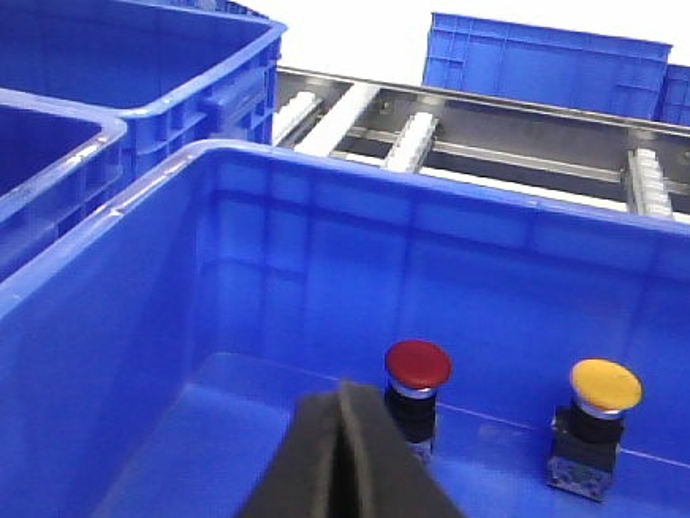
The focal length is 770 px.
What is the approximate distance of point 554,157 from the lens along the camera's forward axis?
3.333ft

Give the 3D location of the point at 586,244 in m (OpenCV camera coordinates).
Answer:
(0.134, -0.008, 0.434)

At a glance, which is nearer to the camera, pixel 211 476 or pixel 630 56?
pixel 211 476

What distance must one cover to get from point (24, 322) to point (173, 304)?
14.7cm

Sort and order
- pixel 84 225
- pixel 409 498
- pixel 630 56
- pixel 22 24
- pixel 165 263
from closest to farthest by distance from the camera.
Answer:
pixel 409 498
pixel 84 225
pixel 165 263
pixel 22 24
pixel 630 56

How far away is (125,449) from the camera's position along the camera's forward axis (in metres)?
0.436

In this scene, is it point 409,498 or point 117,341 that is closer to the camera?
point 409,498

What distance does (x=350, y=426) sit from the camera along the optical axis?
100 mm

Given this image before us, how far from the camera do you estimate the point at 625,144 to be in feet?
3.223

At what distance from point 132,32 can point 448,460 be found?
54.9 cm

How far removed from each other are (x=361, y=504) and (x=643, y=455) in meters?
0.451

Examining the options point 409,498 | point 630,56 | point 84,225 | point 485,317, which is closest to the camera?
point 409,498

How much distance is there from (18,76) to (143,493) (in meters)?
0.583

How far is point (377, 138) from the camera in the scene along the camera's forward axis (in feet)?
3.460

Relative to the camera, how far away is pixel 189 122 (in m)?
0.573

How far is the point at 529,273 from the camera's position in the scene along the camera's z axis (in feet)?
1.478

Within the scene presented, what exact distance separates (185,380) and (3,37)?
0.519m

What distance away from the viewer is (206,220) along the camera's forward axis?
1.571 feet

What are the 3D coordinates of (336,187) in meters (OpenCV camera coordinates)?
(-0.005, -0.042, 0.458)

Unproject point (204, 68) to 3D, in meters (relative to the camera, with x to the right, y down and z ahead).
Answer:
(-0.142, -0.193, 0.781)

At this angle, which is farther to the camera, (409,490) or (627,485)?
(627,485)

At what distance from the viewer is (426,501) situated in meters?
0.084

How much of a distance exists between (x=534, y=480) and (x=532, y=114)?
2.093ft
